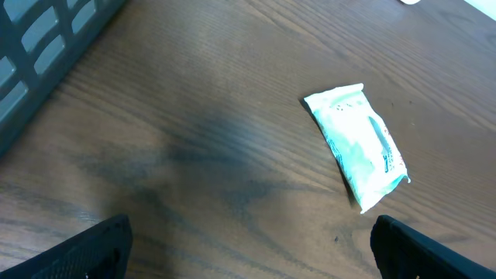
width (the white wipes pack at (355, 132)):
6 centimetres
